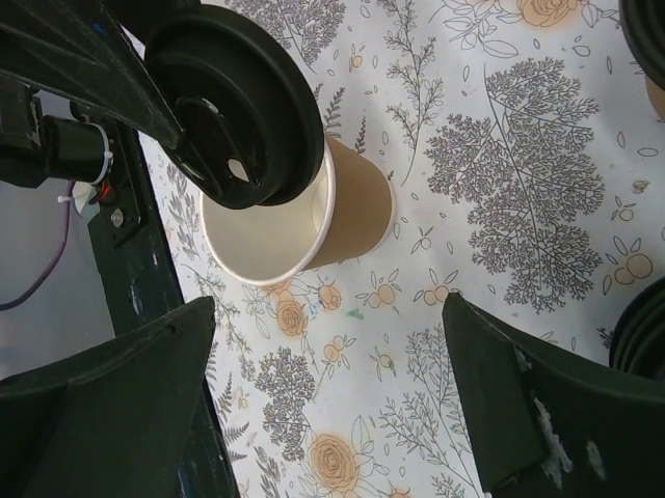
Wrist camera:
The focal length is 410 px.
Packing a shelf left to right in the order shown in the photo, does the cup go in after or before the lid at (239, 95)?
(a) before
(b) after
b
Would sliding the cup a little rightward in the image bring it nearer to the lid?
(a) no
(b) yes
a
